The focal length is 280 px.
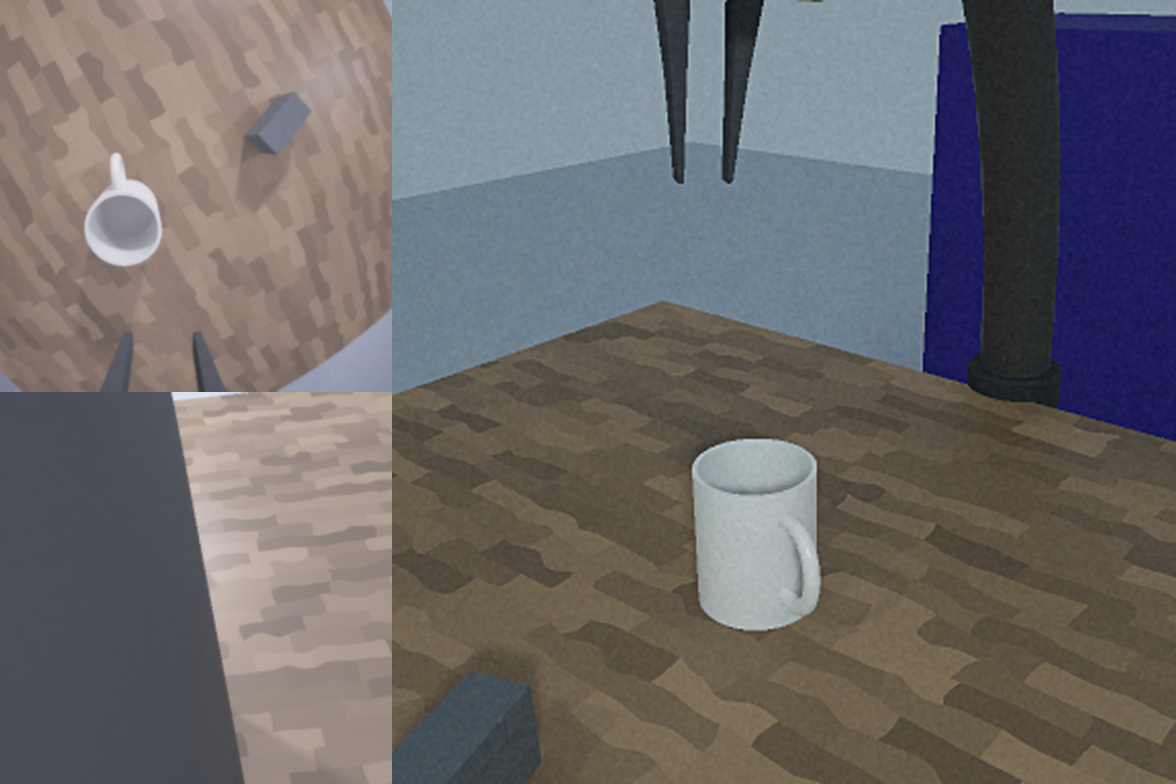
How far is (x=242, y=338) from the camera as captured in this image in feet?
1.44

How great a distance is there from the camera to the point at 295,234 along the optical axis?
1.377 feet

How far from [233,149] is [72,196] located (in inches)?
8.84

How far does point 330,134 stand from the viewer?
402 mm

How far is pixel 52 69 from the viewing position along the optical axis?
1.032 feet

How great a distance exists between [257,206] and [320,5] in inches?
13.77

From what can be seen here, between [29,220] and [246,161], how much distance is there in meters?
0.31

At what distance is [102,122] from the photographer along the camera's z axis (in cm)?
34.1

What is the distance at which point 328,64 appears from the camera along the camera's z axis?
0.38m

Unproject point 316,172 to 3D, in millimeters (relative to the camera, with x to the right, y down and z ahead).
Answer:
(185, -35, 408)

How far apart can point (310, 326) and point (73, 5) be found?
2.129 ft

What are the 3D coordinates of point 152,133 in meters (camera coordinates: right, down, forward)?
(-0.055, -0.080, 0.355)

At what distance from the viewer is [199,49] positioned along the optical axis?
13.61 inches

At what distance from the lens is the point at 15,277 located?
1.156 ft

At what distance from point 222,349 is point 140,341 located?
140 mm

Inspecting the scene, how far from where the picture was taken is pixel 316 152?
0.40 m

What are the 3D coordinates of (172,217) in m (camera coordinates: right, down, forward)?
(-0.031, 0.029, 0.379)

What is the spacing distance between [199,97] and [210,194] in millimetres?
130
